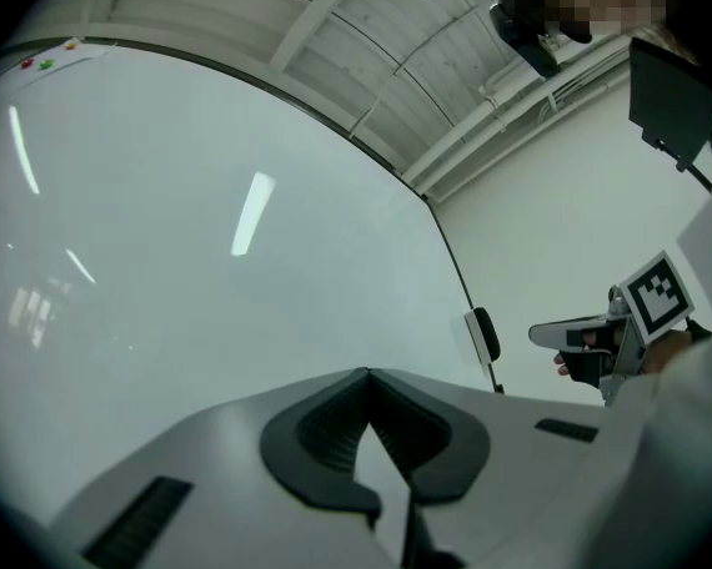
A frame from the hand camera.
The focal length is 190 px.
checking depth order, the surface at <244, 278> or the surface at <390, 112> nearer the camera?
surface at <244, 278>
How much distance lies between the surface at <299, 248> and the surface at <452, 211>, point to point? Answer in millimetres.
1757
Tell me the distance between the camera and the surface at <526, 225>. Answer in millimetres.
978
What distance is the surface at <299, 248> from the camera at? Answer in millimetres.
169
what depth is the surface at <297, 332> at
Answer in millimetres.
135
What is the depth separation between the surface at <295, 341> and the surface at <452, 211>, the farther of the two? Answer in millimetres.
1388
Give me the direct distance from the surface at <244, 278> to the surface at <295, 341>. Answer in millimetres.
58
